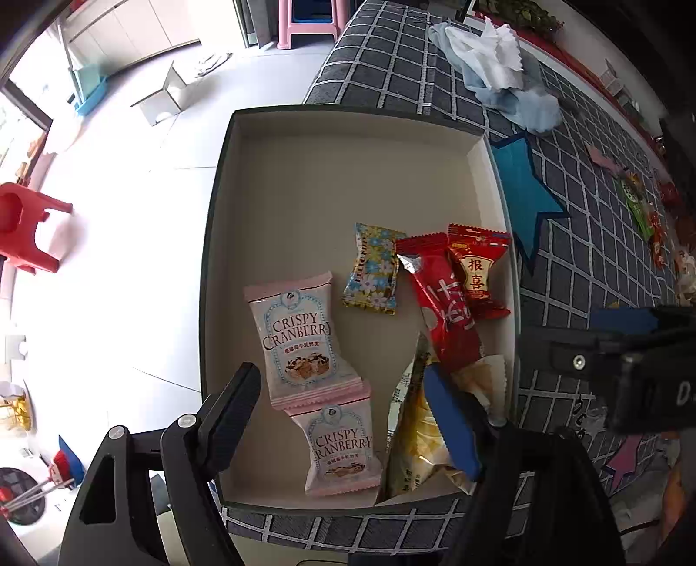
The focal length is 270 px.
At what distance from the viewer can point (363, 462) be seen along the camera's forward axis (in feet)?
0.510

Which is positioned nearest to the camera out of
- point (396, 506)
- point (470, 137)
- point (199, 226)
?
point (396, 506)

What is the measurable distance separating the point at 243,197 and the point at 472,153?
20.5 centimetres

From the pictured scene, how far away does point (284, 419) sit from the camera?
173 mm

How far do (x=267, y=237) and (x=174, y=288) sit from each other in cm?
77.9

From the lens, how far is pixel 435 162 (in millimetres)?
207

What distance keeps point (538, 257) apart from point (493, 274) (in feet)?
0.251

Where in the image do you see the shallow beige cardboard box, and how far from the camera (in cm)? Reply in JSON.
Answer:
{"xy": [348, 153], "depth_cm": 20.0}

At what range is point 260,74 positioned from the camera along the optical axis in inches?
35.10

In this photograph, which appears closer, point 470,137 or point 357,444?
point 357,444

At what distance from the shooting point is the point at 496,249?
0.168 metres

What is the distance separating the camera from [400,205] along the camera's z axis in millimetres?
199

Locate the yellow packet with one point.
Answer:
[417,439]

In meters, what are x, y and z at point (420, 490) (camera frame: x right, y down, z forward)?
(0.059, 0.147, 0.156)

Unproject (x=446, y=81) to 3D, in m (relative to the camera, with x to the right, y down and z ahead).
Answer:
(0.128, -0.263, 0.231)

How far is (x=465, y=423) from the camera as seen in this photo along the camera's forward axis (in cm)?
7.0

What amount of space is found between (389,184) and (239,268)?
13.3cm

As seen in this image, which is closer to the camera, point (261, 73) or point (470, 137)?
point (470, 137)

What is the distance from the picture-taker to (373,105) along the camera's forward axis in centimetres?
21.5
